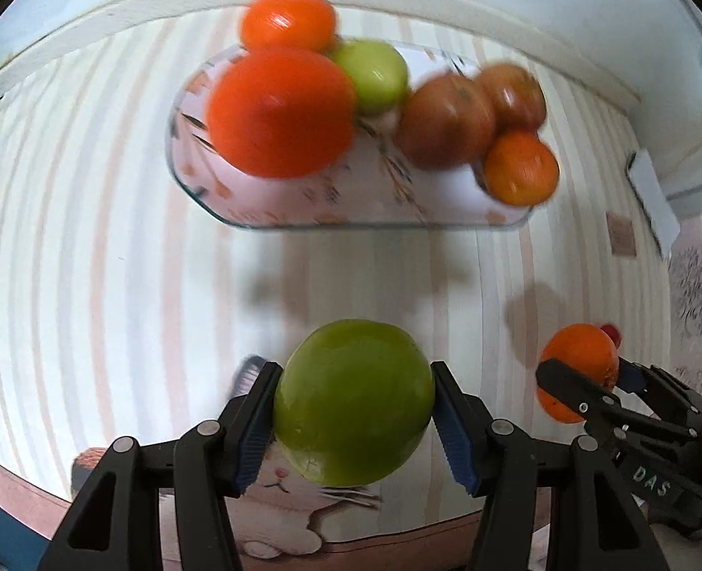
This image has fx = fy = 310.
pixel column 468, row 122 camera range: 15 cm
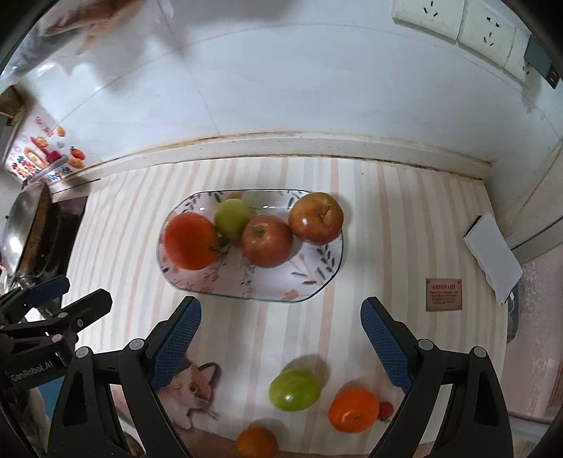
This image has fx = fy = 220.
pixel column 331, row 56 camera range: 19 cm
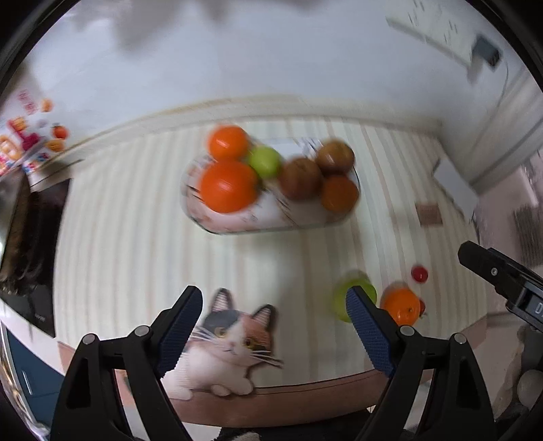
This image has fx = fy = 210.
pixel column 398, row 207 camera range: 33 cm
